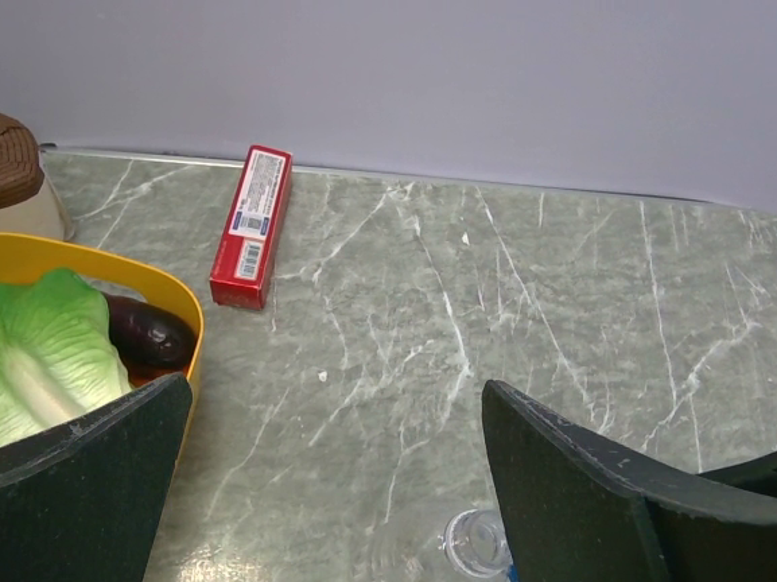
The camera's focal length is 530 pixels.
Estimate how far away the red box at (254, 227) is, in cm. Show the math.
Real size ≈ 5.3 cm
Opposite edges: (226, 221), (279, 234)
Size in pixels = √((279 − 226)² + (234 − 221)²) = 55 px
Depth = focal length × real size / size in pixels = 530 × 5.3 / 55 = 51.1 cm
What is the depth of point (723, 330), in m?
0.622
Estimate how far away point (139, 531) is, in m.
0.118
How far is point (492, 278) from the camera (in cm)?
60.1
